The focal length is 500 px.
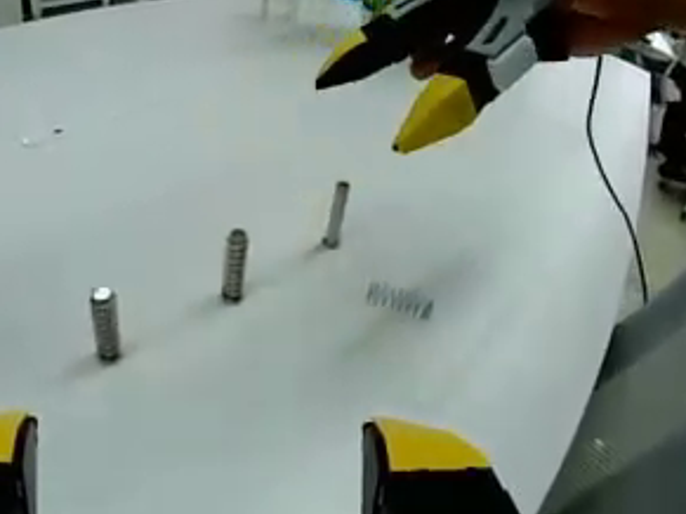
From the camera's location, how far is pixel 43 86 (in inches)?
23.42

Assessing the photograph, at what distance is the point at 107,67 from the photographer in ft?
2.234

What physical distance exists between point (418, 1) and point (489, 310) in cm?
23.9

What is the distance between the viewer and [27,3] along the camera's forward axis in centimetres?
224.0

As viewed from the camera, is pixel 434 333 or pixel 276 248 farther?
pixel 276 248

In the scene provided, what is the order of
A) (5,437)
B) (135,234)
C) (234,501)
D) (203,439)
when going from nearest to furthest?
(5,437) → (234,501) → (203,439) → (135,234)

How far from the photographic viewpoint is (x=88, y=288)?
1.071 feet

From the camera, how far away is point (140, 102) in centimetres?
58.9

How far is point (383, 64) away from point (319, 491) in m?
0.263

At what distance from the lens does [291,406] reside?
0.960 ft

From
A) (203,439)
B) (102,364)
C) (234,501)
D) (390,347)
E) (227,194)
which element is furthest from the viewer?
(227,194)

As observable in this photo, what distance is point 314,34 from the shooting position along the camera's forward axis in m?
0.987

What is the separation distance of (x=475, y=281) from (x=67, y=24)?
973 millimetres

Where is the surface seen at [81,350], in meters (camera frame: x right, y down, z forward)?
(-0.164, 0.064, 0.285)

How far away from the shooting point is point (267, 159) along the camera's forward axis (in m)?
0.520

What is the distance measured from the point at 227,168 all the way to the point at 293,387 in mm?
270

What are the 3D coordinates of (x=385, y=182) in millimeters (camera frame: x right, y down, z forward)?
(46, -77, 523)

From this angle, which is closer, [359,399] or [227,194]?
[359,399]

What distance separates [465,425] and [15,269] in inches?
13.49

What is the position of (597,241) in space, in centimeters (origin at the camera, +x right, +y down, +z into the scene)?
(29.2, -0.8, 51.3)

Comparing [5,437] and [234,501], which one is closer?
[5,437]

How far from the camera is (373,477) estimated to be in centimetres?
9.7

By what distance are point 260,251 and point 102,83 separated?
0.425 m
